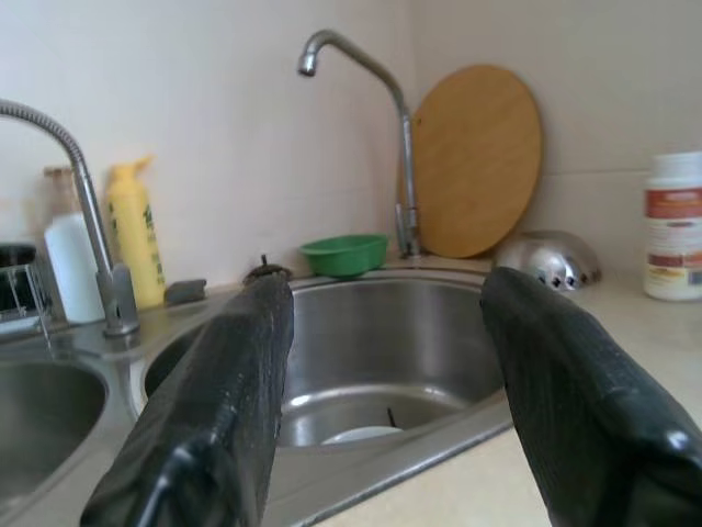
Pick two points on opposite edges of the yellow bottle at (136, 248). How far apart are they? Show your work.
Actual size ≈ 18.7 cm
Edge pixels: (128, 164), (143, 308)
Size in pixels = √((143 - 128)² + (308 - 164)²) = 145 px
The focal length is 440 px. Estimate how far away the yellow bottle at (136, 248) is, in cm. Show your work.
Depth = focal length · actual size / size in pixels = 440 · 18.7 / 145 = 56.7 cm
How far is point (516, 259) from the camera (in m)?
0.518
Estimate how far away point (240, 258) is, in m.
0.675
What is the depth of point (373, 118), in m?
0.766
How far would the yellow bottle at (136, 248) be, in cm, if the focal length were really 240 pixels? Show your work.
Depth = focal length · actual size / size in pixels = 240 · 18.7 / 145 = 31.0 cm
